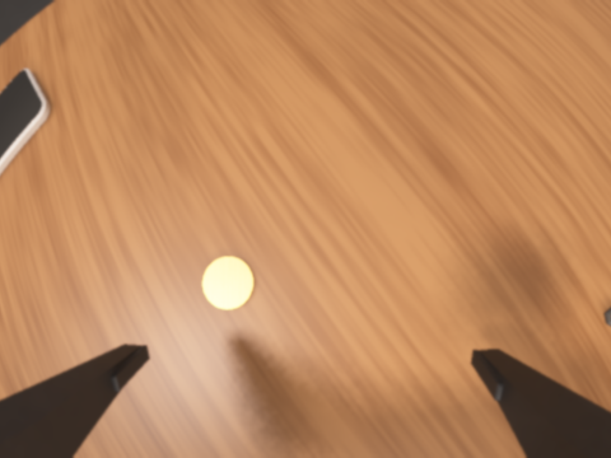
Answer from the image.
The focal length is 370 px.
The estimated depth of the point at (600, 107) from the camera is 17.4 cm.
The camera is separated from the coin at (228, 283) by 16.3 cm.
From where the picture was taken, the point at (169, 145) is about 18.9 cm away.
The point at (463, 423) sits 13.8 cm from the camera.
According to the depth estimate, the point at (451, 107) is 18.0 cm from the camera.
